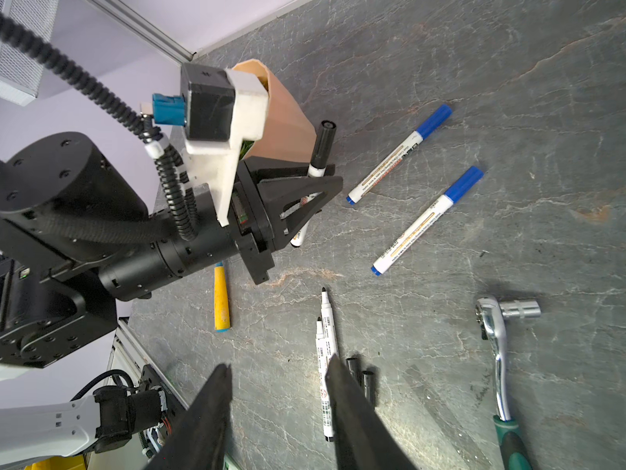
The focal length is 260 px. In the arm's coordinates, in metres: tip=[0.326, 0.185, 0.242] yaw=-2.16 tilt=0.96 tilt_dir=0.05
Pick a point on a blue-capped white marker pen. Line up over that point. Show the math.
Blue-capped white marker pen: pixel (470, 177)
Where the gripper would land: (426, 325)
Offset right in the image ≈ 0.057 m
Offset up in the image ≈ 0.128 m
Image right, in the arm's axes = (cos(yaw), sin(yaw)) = (cos(-2.16), sin(-2.16)) = (-0.556, -0.831)
Image up, in the arm's axes = (-sin(yaw), cos(yaw)) = (0.831, -0.556)
Move = offset right × image right + offset up × image up = 0.057 × (-0.556, -0.831) + 0.128 × (0.831, -0.556) = (0.075, -0.119) m
New position = tip + move = (0.326, 0.185) + (0.075, -0.119) = (0.401, 0.066) m
Distance to move = √(0.075² + (-0.119)²) = 0.141 m
Already lined up (within 0.02 m)? 0.141 ≥ 0.02, so no
